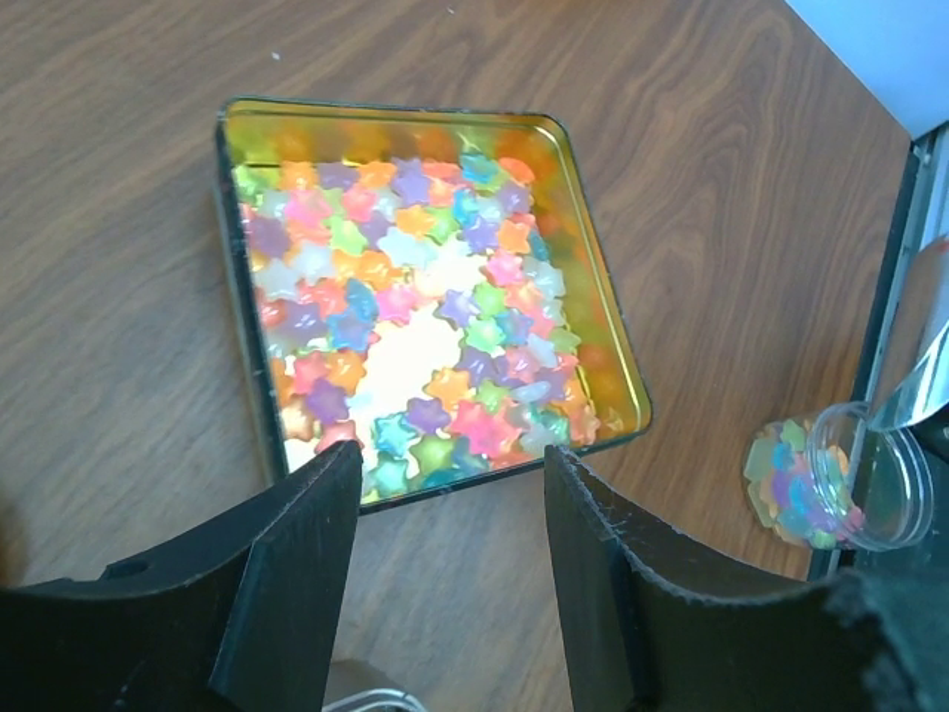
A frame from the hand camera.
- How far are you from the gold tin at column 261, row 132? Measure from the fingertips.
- About 18.3 cm
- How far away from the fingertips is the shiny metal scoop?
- About 25.9 cm
